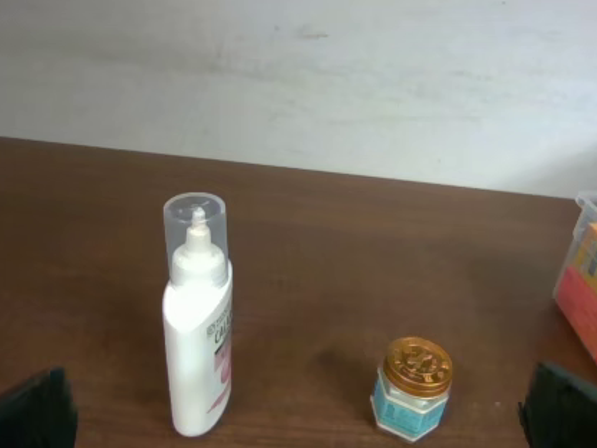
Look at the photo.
**Question:** in camera coordinates (x forward, y right, z up), what is the position of the small jar? use m.
**Answer:** (0.266, 0.060, -0.098)

